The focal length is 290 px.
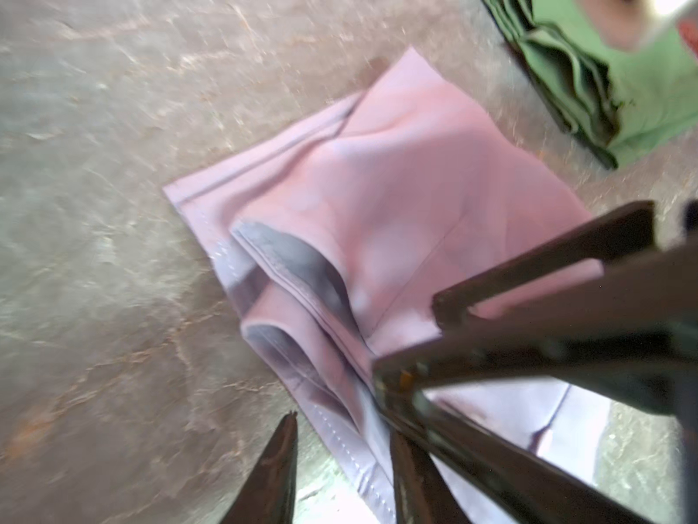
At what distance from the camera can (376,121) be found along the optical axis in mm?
180

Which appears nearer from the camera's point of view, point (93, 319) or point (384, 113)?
point (93, 319)

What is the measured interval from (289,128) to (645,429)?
0.996ft

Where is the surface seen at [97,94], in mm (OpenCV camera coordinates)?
(-153, -95, 175)

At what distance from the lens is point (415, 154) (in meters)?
0.167

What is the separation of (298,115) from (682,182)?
37.5 centimetres

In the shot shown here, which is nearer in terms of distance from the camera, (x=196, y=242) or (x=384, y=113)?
(x=196, y=242)

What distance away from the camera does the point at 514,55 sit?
0.292m

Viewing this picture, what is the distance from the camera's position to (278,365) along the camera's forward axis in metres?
0.151

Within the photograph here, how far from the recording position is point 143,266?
153 millimetres

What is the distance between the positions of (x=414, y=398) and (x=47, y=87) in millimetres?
250

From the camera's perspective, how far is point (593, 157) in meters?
0.272

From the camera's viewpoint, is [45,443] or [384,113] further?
[384,113]

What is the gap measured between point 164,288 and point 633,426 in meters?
0.299

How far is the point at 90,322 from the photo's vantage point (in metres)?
0.139

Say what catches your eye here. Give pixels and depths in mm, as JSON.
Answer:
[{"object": "dark green skirt", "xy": [636, 90], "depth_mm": 266}, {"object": "stitched hem", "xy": [352, 446], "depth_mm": 148}]

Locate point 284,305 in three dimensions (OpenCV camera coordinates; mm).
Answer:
(-27, 17, 121)

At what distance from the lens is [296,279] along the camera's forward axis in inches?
4.95
